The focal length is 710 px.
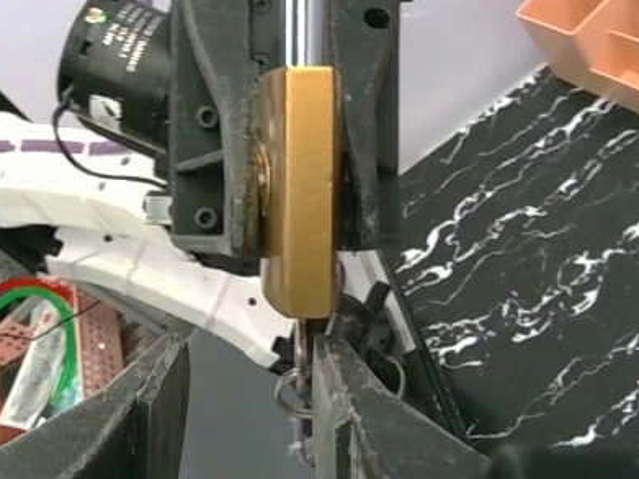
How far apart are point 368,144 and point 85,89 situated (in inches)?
6.79

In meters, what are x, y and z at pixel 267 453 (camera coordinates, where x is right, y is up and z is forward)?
(-0.053, -0.216, 0.706)

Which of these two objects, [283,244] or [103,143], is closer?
[283,244]

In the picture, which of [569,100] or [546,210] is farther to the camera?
[569,100]

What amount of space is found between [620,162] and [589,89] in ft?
0.33

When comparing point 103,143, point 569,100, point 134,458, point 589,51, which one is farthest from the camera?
point 569,100

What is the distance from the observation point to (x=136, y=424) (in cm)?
9.8

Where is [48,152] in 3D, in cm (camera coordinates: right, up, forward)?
(-17.0, 5.4, 43.6)

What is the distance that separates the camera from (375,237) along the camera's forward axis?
0.14 meters

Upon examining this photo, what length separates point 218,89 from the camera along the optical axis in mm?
174

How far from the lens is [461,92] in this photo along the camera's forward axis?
0.82 meters

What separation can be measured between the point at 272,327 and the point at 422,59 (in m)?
0.39

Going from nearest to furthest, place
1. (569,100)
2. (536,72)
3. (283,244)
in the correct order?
(283,244) < (569,100) < (536,72)

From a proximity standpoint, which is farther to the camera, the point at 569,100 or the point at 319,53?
the point at 569,100

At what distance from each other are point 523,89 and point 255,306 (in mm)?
402

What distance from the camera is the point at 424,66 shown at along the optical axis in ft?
2.61

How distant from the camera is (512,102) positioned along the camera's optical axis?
765 millimetres

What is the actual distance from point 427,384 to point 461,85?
36.4cm

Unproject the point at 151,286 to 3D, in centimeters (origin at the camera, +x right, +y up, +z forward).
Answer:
(-12.9, -3.6, 53.5)

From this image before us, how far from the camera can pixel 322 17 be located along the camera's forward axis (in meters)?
0.13

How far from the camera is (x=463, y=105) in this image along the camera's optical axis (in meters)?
0.83

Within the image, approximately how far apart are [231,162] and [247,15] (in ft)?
0.18

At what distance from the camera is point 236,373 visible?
2.657ft
